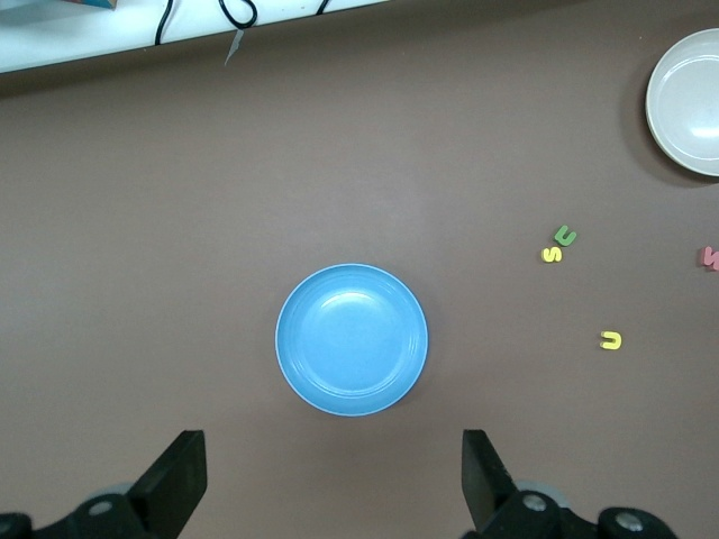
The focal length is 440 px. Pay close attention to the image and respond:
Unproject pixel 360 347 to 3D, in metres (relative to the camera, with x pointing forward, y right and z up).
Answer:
(0.581, -0.004, -0.097)

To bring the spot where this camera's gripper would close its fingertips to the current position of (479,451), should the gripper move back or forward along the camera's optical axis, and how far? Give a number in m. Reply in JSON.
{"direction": "back", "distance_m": 0.033}

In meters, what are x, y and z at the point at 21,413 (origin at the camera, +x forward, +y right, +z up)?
(0.588, -0.464, -0.190)

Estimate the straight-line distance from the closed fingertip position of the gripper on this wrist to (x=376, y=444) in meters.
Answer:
0.451

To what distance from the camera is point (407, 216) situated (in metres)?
0.593

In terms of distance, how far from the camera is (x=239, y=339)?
58.9cm

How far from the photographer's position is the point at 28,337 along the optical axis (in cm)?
59.1

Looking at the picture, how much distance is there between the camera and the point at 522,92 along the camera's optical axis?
0.597m

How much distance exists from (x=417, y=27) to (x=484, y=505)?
633 mm

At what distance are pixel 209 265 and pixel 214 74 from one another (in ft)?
0.875

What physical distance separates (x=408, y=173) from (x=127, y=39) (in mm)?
439

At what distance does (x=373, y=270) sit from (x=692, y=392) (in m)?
0.461

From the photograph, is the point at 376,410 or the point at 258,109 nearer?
the point at 376,410

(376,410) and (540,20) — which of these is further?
(540,20)

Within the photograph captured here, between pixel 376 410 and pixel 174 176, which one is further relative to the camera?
pixel 174 176

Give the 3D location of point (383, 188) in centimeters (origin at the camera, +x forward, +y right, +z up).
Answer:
(59.5, 2.8, 11.8)

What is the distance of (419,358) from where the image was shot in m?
0.565

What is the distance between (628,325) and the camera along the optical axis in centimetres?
58.5

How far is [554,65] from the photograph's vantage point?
0.598m

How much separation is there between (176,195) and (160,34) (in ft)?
0.764

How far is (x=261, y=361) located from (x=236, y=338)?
0.149ft

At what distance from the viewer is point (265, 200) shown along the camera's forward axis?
0.595m

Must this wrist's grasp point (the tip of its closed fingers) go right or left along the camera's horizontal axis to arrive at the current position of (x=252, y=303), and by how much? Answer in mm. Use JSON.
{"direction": "left", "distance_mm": 140}

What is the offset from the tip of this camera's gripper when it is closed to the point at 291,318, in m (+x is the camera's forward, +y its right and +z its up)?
(0.410, -0.084, 0.005)

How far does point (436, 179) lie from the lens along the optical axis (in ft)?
1.950
